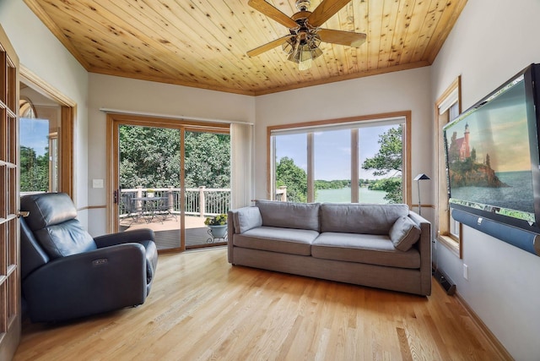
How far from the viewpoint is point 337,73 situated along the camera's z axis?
352 centimetres

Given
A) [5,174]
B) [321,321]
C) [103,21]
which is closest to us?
[5,174]

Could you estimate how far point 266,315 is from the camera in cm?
203

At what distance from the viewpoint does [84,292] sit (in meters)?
1.82

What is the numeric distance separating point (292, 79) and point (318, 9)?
6.81 feet

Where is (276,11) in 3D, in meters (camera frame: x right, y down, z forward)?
(0.05, -1.25, 1.76)

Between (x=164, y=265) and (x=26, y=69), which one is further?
(x=164, y=265)

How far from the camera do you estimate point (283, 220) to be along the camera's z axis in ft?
11.3

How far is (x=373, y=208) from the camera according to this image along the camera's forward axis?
306 cm

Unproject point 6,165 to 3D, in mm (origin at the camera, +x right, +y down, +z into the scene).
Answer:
(-1659, -96, 1493)

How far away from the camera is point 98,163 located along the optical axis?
10.8ft

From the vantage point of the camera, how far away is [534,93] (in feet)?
3.54

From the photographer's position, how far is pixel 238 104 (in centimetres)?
414

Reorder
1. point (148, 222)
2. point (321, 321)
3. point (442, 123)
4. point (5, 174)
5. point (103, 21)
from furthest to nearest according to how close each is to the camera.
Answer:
1. point (148, 222)
2. point (442, 123)
3. point (103, 21)
4. point (321, 321)
5. point (5, 174)

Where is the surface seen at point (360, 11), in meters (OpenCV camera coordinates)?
(0.84, -1.56, 2.19)

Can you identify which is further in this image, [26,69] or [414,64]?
[414,64]

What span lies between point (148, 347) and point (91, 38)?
309cm

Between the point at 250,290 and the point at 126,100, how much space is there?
312 centimetres

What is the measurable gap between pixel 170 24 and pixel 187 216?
2.79m

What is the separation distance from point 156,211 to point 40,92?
2.06m

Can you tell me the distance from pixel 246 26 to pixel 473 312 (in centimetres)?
328

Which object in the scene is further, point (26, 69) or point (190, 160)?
point (190, 160)

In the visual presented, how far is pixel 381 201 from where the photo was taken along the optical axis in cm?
349
